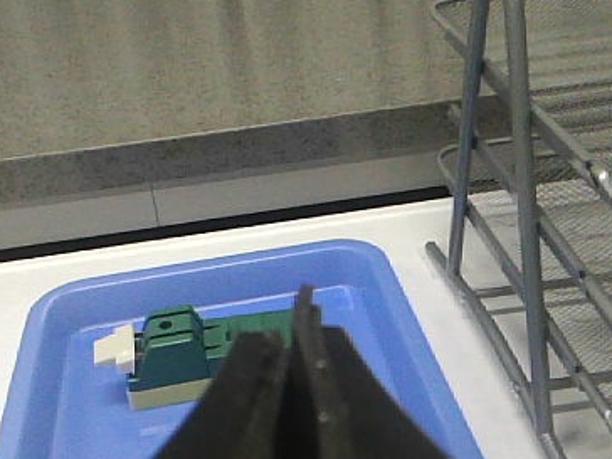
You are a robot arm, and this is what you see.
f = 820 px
the surface at (379, 138) z distance from camera ... 703 mm
the surface at (370, 273) range from camera ... 603 mm
the surface at (51, 143) depth value ... 684 mm
the surface at (547, 323) to the surface at (51, 143) dist ... 432 mm
range delta the surface at (170, 374) minus the surface at (320, 389) ... 428 mm
sensor-to-surface at (498, 404) distance ... 515 mm
lens-to-surface at (547, 323) distance ... 453 mm
distance between the surface at (370, 273) and the surface at (498, 404) ... 135 mm
